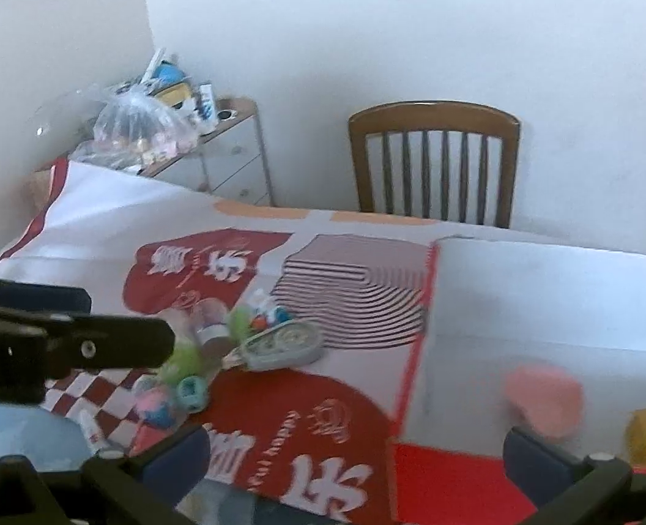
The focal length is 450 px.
### the depth at the red box seen at (460, 487)?
9.0 in

### depth of the pink heart seen at (543, 399)
12.7 in

### Depth of the surface at (194, 122) from the viewer?
44.2 in

### What's the camera's distance to the surface at (161, 106)?
39.0 in

### What's the distance between the pink heart seen at (543, 399) and the red box seen at (460, 487)?
5.5 in

### Guess how far the surface at (641, 453) is from the lens.
10.2 in

